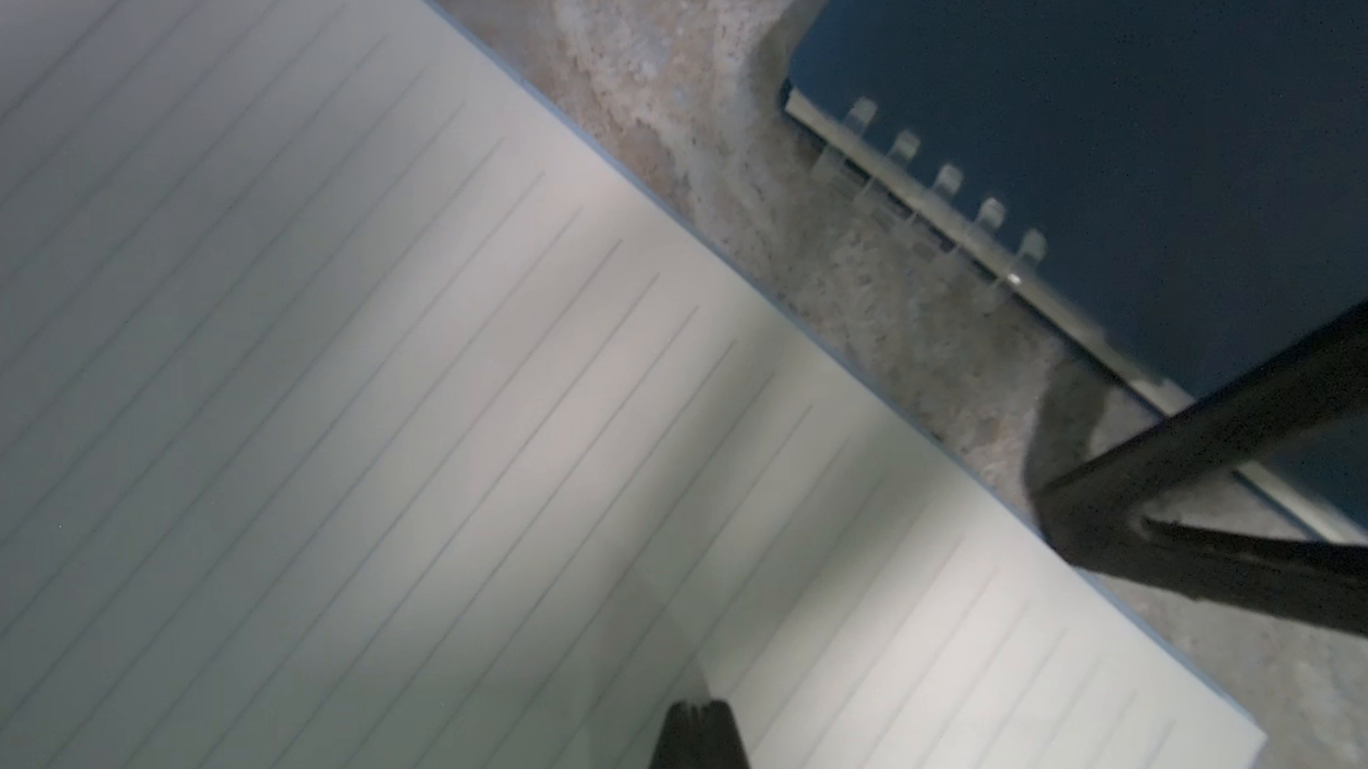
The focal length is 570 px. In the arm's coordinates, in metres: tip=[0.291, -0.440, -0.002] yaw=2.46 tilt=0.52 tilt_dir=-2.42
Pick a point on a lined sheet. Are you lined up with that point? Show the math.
Lined sheet: pixel (386, 473)
Where the gripper would land: (699, 713)
Error right in the image ≈ -0.053 m
Error up in the image ≈ 0.038 m
Image right, in the arm's axes = (cos(yaw), sin(yaw)) = (cos(2.46), sin(2.46)) = (-0.777, 0.630)
Image up, in the arm's axes = (-sin(yaw), cos(yaw)) = (-0.630, -0.777)
Move = error right * image right + error up * image up = -0.053 * (-0.777, 0.630) + 0.038 * (-0.630, -0.777) = (0.017, -0.063) m
Target = tip + move = (0.291, -0.440) + (0.017, -0.063) = (0.308, -0.503) m
Length of the move = sqrt(0.017^2 + (-0.063)^2) = 0.065 m
Lined up (within 0.02 m)? 0.065 >= 0.02, so no
